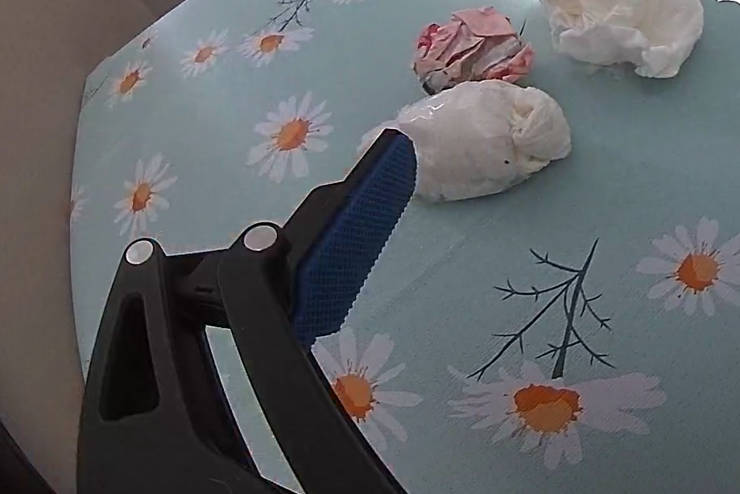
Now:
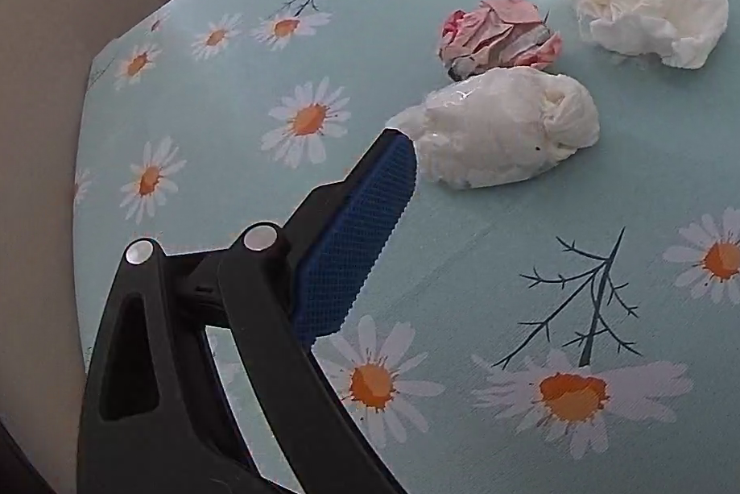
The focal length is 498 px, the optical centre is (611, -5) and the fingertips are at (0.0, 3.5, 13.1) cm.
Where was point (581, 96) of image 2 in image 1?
[550, 108]
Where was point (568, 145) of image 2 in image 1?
[540, 157]
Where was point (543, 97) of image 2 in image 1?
[512, 110]
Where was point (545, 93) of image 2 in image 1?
[514, 106]
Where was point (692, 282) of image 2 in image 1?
[665, 294]
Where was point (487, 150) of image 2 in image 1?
[457, 164]
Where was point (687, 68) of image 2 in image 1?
[659, 77]
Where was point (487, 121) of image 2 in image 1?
[457, 135]
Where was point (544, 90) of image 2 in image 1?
[513, 103]
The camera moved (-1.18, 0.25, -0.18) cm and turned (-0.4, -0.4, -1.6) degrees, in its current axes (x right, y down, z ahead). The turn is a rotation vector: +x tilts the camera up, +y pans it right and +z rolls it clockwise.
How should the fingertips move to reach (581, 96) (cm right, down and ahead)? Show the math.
In image 1: (550, 108)
Lens distortion: too large to triangulate
Depth ≈ 18.5 cm
Right of the camera = (x − centre x) × depth ÷ focal length = (581 − 611) × 18.5 ÷ 498 = -1.1 cm
Down from the camera = (y − centre y) × depth ÷ focal length = (96 − (-5)) × 18.5 ÷ 498 = 3.8 cm
Offset = (right, down, depth) − fingertips = (-1.1, 3.8, 18.5) − (0.0, 3.5, 13.1) = (-1.1, 0.3, 5.4) cm
Between the fingers? no
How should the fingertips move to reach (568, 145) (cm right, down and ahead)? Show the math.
In image 1: (540, 157)
Lens distortion: too large to triangulate
Depth ≈ 18.9 cm
Right of the camera ≈ -1.7 cm
Down from the camera ≈ 5.9 cm
Offset = (right, down, depth) − fingertips = (-1.7, 5.9, 18.9) − (0.0, 3.5, 13.1) = (-1.7, 2.4, 5.8) cm
Between the fingers? no
